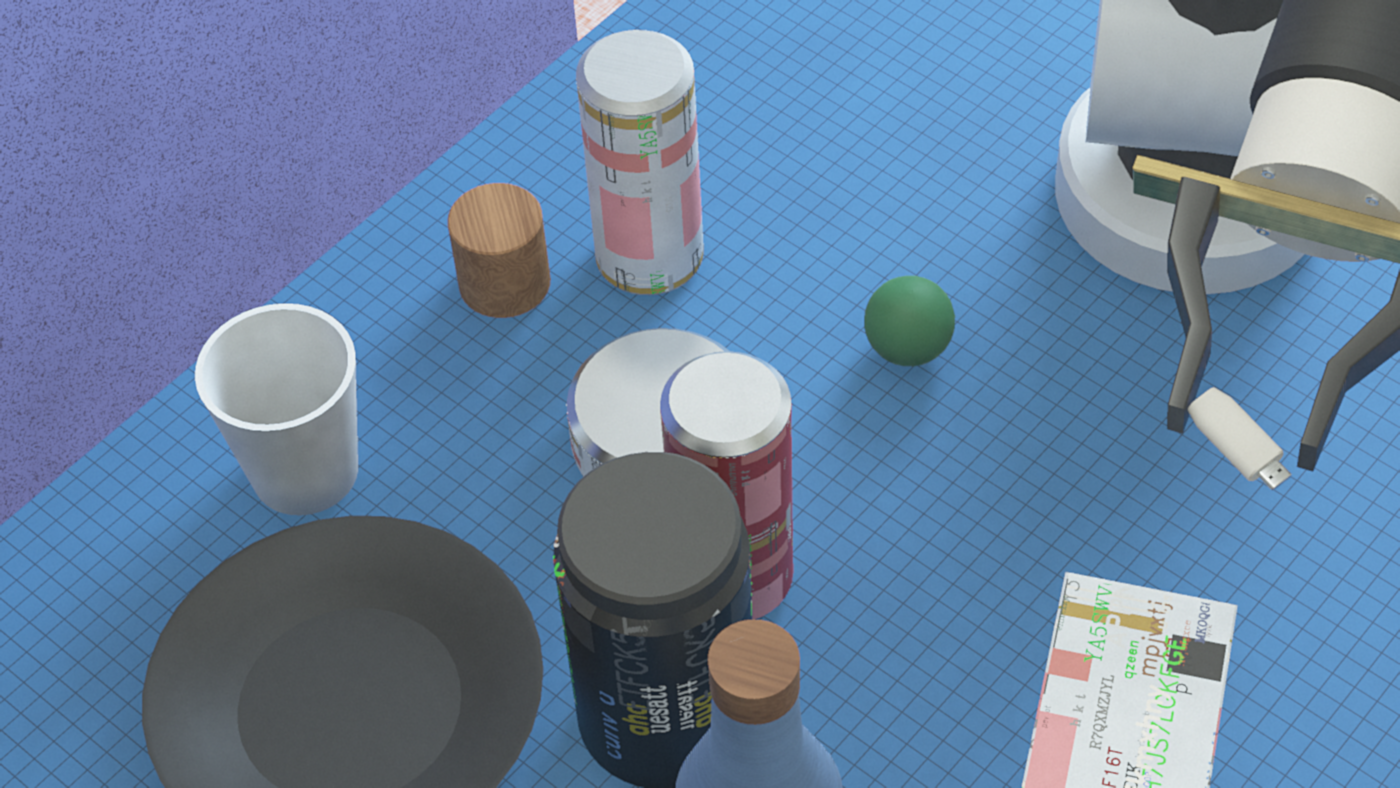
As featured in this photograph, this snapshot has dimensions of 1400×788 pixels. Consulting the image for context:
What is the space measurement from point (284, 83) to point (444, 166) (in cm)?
31.5

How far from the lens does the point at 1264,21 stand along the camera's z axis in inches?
43.02

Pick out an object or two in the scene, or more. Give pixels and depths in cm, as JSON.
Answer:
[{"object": "jar", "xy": [648, 606], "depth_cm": 92.6}, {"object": "ball", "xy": [909, 321], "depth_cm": 113.9}]

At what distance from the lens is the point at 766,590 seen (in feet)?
3.51

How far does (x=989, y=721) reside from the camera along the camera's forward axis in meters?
1.05

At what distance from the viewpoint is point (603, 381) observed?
44.43 inches

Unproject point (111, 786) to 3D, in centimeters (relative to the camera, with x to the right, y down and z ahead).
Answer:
(-25.0, 16.7, 105.2)

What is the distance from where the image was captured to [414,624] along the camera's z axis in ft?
3.58

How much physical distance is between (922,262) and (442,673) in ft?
1.04

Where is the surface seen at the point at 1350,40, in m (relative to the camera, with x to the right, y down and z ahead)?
(0.212, -0.115, 0.807)

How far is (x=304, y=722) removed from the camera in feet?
3.49

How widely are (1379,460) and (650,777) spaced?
369 mm

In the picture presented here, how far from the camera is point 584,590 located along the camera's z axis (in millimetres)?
935

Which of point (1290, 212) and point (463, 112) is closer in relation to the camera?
point (1290, 212)

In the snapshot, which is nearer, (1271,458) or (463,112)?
(1271,458)

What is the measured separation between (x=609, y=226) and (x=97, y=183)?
421 millimetres

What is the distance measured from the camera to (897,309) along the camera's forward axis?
114.1 cm

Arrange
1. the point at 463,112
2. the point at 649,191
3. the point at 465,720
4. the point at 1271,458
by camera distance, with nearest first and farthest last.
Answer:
the point at 1271,458
the point at 465,720
the point at 649,191
the point at 463,112
